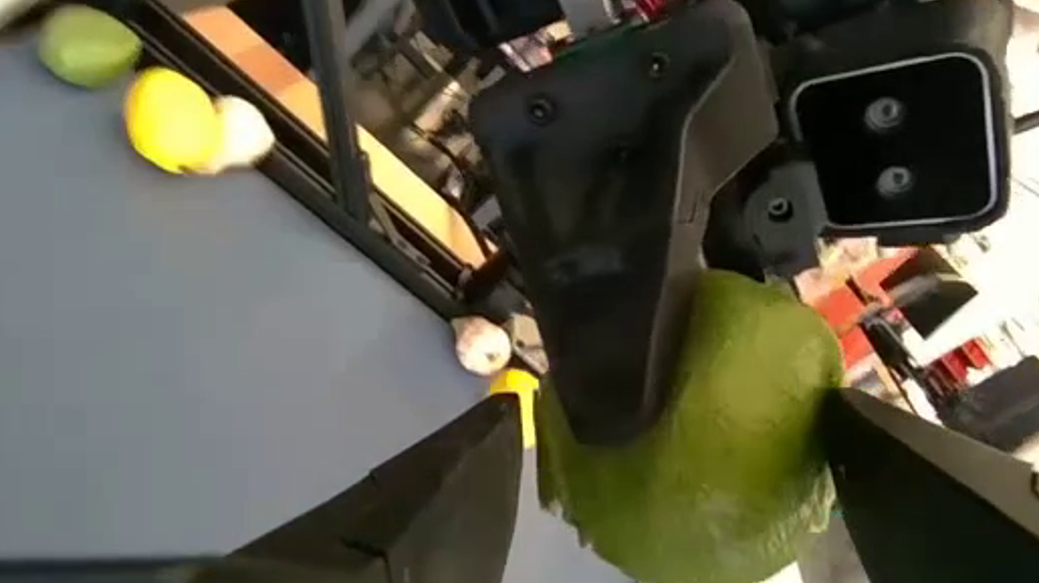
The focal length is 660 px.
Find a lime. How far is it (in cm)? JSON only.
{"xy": [709, 436], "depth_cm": 9.0}
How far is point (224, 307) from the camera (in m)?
0.40
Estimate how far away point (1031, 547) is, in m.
0.06
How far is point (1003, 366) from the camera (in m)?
3.99
